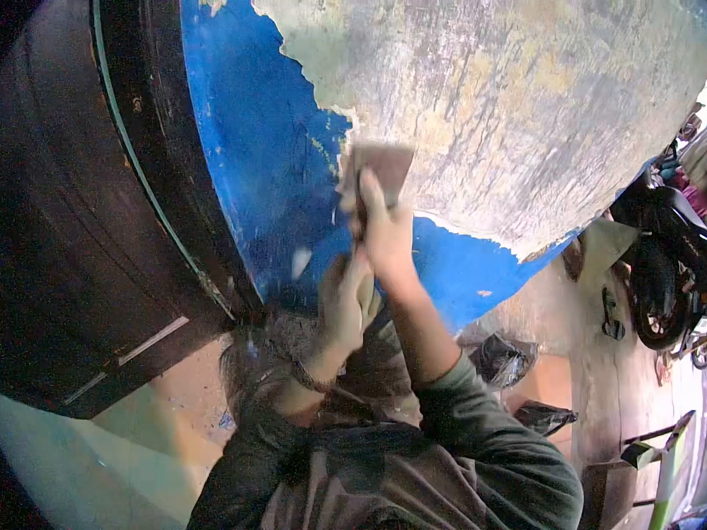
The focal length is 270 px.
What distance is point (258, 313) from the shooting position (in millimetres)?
567

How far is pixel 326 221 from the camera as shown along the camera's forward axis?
403 mm

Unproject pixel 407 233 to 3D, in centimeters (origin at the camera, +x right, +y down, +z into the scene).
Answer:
(5.9, -3.4, 29.0)

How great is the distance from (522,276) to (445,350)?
0.273m

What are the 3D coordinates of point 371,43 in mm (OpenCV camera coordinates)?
(12, -207, 192)

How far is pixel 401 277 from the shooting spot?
0.283m

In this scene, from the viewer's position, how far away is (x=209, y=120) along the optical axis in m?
0.268

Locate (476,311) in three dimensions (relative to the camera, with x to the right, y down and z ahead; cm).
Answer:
(29.9, 11.7, 61.3)

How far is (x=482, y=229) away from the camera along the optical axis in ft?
1.243

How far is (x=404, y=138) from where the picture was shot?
281 millimetres

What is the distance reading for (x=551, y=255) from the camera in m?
0.380

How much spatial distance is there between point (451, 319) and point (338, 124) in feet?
1.835

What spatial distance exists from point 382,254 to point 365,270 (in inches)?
1.18

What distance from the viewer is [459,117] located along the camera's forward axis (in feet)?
0.791

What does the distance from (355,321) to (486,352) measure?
0.628 metres

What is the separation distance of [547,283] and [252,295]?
1.142m

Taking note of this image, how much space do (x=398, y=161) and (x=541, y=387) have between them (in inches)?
39.58

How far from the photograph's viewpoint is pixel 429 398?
0.327 meters
